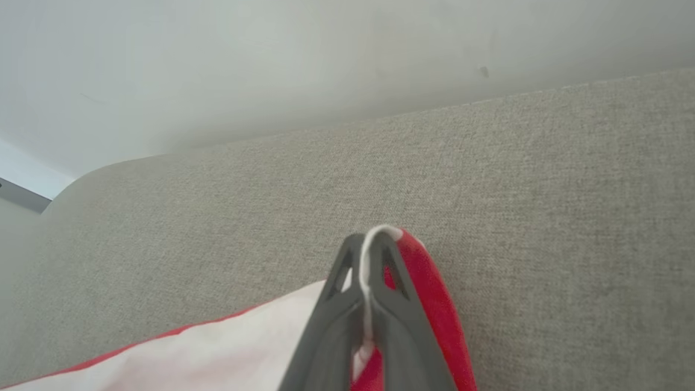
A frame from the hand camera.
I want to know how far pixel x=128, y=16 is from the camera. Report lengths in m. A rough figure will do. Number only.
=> 0.40
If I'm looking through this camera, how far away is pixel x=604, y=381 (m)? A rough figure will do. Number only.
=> 0.08
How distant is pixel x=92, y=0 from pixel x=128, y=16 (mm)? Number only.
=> 39
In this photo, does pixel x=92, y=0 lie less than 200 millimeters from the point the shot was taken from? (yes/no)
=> no
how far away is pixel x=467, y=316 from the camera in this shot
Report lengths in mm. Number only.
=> 111
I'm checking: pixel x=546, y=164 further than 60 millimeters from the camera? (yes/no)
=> yes
